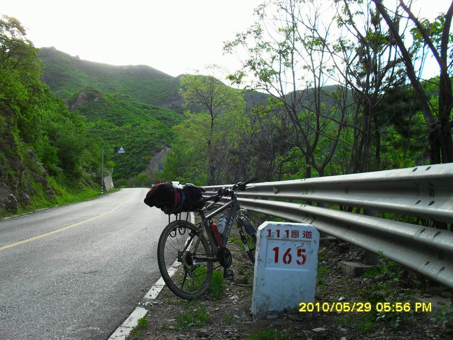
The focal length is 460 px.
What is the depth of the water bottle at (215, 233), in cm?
414.9
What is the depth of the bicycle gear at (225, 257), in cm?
405.5
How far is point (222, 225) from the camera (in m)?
4.236
